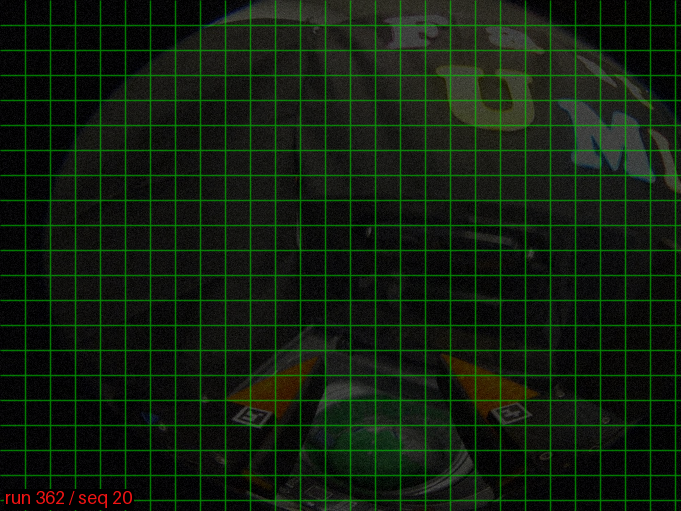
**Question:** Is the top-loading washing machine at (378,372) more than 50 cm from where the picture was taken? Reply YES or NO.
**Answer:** NO

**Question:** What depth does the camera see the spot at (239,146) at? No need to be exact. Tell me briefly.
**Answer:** Somewhere near 56 cm.

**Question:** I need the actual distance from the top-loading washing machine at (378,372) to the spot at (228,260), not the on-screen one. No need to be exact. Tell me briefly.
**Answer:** About 53 cm apart.

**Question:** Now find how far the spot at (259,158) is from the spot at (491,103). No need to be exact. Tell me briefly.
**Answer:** Just about 73 cm.

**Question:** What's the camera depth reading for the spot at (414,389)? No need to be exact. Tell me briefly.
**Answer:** The depth is 25 cm.

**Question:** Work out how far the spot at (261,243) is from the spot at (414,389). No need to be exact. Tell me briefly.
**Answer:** Estimated: 59 cm.

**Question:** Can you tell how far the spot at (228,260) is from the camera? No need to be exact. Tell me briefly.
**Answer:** About 62 cm from the camera.

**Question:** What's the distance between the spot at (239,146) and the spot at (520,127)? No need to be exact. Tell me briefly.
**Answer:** The distance is about 83 cm.

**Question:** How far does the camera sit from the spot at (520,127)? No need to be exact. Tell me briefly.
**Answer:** It's roughly 43 cm from the lens.

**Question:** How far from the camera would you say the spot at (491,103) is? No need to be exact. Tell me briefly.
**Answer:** 45 cm, roughly.

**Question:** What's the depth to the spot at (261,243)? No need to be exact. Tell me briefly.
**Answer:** It's about 68 cm away.

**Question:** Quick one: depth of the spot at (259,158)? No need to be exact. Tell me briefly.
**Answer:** That's 61 cm.

